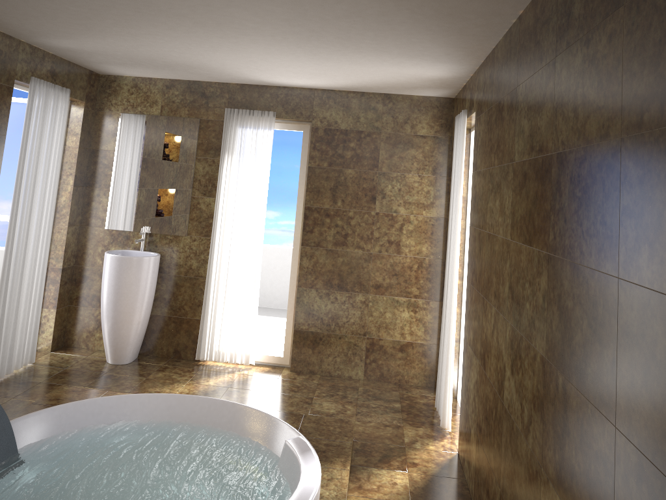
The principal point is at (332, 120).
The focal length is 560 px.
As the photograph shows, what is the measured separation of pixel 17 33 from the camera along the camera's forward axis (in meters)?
3.98

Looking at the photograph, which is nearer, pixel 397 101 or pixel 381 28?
pixel 381 28

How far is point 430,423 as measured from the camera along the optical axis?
4.01 metres

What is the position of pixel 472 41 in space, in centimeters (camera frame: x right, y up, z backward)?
(81, 45, -325)

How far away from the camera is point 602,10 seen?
1657 millimetres

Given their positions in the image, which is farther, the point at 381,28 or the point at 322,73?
the point at 322,73

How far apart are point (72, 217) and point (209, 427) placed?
97.2 inches

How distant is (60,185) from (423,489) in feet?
12.5

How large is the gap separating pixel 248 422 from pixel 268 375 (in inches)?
52.1

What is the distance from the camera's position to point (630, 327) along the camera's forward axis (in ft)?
4.39

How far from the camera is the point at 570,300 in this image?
5.74 feet

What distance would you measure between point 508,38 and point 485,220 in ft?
3.40

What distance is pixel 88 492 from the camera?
2.65 metres

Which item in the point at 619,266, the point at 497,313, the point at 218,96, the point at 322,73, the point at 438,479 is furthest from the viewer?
the point at 218,96

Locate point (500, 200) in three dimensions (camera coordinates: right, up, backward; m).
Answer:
(0.85, -0.41, -2.86)

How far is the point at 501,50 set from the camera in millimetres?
3112

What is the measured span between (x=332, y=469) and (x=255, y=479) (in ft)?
1.34

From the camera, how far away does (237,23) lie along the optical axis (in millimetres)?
3272

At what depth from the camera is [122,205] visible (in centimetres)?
517

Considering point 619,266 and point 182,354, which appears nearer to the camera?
point 619,266

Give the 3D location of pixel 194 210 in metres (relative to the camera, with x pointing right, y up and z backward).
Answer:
(-1.26, -0.82, -5.12)

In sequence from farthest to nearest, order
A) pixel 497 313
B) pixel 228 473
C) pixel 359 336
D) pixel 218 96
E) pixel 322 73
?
pixel 218 96, pixel 359 336, pixel 322 73, pixel 228 473, pixel 497 313

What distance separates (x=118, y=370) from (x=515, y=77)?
154 inches
